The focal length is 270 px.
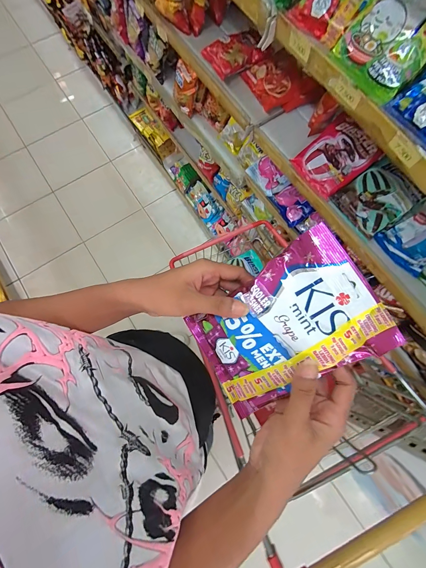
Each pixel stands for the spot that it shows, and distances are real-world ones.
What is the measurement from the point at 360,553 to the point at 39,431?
51.7cm

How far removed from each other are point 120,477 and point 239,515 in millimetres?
116

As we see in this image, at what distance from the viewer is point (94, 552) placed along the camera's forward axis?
187mm

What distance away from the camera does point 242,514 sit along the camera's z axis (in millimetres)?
249

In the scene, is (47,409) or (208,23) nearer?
(47,409)

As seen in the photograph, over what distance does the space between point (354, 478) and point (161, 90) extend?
75.62 inches

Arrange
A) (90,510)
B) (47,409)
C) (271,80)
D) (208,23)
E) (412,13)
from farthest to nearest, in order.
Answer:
(208,23) → (271,80) → (412,13) → (47,409) → (90,510)

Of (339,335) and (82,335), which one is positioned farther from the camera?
(82,335)

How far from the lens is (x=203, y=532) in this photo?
0.26 meters

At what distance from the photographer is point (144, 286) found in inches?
11.88

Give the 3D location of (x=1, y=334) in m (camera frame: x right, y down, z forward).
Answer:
(-0.186, 0.045, 0.235)

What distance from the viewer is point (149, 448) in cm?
28.9

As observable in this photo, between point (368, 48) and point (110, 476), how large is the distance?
640 millimetres

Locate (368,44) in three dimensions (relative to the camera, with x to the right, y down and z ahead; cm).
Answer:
(23.4, -36.0, 40.2)

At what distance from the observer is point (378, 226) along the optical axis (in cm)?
60.3

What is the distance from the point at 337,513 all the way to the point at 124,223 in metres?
1.71

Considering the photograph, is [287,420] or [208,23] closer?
[287,420]

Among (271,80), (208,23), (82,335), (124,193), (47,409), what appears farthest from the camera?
(124,193)

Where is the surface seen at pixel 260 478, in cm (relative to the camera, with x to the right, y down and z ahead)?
(4.4, 18.3, 25.1)

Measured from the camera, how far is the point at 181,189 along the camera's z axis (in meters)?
1.45

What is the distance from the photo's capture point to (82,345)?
0.31m

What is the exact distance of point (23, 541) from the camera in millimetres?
161

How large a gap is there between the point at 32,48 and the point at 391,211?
2629 mm
